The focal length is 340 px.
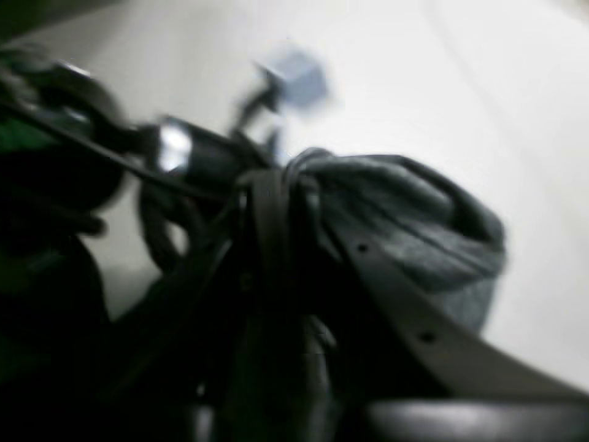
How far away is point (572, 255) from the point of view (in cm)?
26.8

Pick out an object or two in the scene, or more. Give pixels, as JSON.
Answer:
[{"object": "t-shirt", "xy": [403, 227]}]

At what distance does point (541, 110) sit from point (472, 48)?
0.351ft

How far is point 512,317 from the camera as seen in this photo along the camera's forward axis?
0.244m

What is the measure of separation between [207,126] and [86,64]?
0.169 meters

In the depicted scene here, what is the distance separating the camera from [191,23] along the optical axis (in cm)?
40.1

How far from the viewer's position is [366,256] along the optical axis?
0.081 m

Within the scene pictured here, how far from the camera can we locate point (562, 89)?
1.175 ft

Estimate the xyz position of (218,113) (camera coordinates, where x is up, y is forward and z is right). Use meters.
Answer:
(0.106, 0.330, -0.075)

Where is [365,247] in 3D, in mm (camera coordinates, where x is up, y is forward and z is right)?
(-7, 85, 18)

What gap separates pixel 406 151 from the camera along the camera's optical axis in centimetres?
31.2

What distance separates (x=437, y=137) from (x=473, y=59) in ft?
0.434

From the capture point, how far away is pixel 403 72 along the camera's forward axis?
36.6 centimetres

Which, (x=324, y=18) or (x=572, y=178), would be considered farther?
(x=324, y=18)

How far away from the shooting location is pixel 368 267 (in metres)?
0.077

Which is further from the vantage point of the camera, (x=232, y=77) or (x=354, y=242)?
(x=232, y=77)

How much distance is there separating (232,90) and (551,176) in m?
0.310

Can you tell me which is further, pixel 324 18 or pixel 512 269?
pixel 324 18
